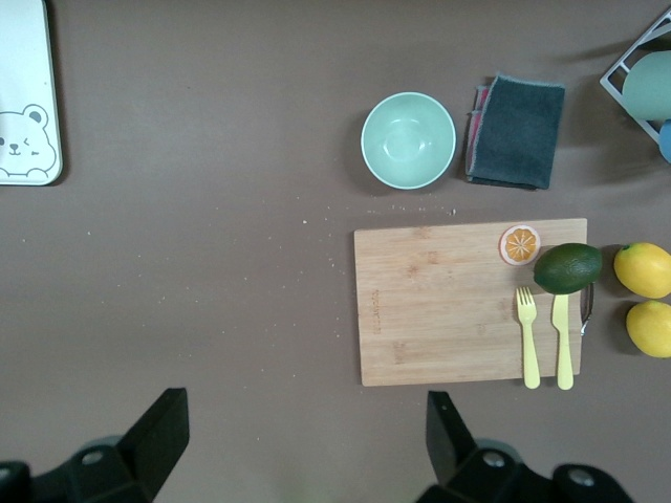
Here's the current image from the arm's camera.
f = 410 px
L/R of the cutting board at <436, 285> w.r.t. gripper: right
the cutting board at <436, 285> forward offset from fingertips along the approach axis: 417 millimetres
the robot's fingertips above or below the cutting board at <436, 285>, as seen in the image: below
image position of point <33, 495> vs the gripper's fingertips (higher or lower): lower
